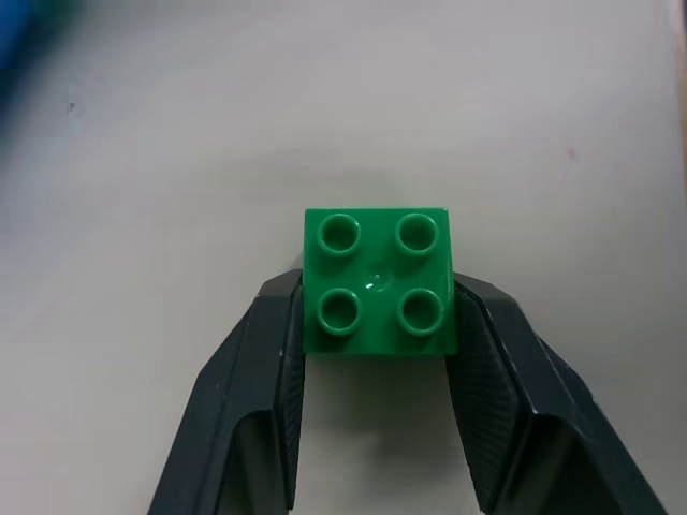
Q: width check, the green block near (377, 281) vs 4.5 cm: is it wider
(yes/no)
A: no
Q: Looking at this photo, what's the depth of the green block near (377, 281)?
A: 8.8 cm
